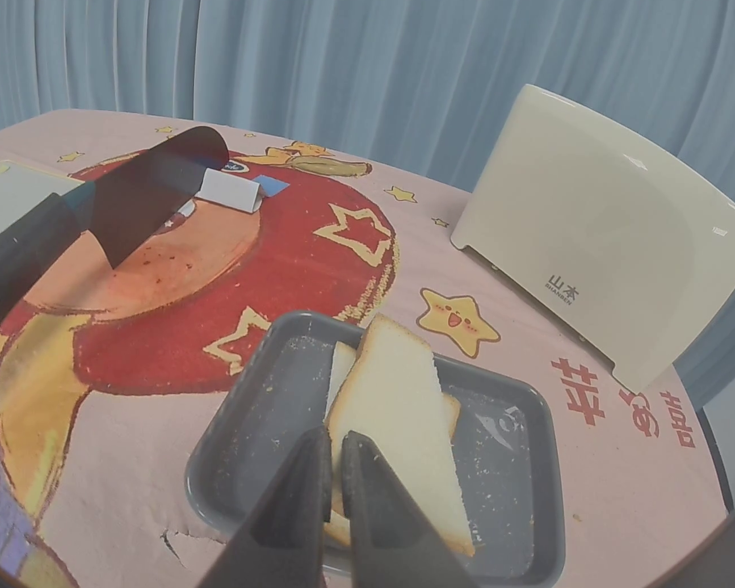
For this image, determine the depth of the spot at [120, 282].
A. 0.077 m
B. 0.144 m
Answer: B
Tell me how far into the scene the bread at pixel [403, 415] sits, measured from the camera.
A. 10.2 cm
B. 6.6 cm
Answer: A
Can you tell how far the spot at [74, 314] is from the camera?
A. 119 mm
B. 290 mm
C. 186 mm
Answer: A
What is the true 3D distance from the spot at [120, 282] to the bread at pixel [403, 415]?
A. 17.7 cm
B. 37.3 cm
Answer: A
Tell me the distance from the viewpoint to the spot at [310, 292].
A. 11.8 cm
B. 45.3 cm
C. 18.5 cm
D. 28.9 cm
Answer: C
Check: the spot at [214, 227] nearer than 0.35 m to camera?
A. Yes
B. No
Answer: A
